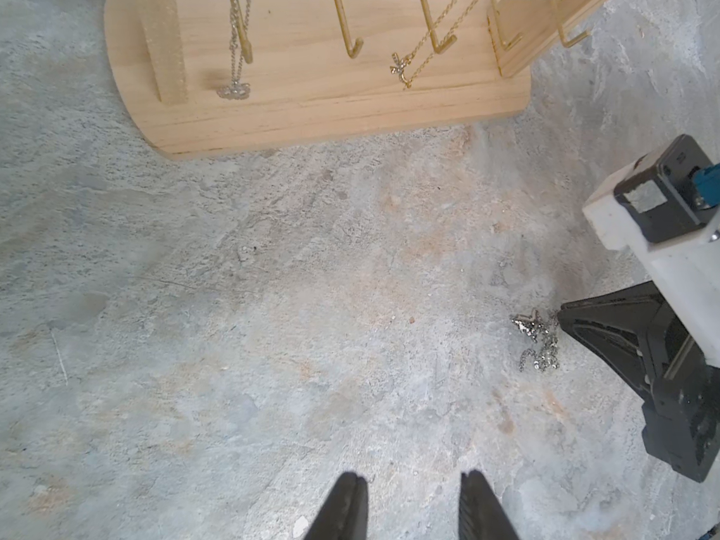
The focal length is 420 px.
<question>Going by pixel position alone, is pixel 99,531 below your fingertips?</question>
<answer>yes</answer>
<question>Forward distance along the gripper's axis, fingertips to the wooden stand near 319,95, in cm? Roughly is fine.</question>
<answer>18 centimeters</answer>
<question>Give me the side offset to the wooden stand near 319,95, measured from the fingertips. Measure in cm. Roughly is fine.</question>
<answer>5 centimeters left</answer>
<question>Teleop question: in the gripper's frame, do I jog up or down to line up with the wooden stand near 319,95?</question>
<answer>up</answer>
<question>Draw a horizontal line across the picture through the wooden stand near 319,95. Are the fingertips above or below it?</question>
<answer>below</answer>
